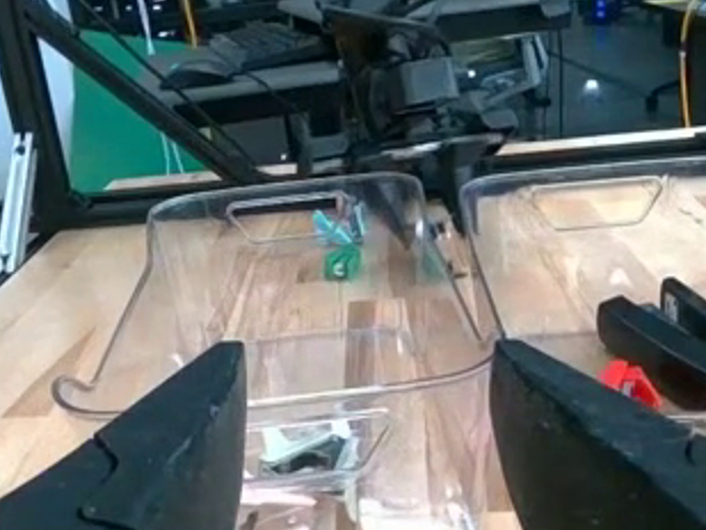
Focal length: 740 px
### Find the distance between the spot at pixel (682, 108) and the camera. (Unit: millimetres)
It's roughly 3519 millimeters from the lens.

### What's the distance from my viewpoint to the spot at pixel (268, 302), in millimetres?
About 551 millimeters.

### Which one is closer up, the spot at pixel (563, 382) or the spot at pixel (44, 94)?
Going with the spot at pixel (563, 382).

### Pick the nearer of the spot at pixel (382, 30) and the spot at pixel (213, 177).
The spot at pixel (382, 30) is in front.

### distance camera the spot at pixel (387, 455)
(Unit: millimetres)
Close to 327 millimeters.

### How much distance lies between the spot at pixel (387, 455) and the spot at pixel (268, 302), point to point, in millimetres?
Just about 243 millimeters.

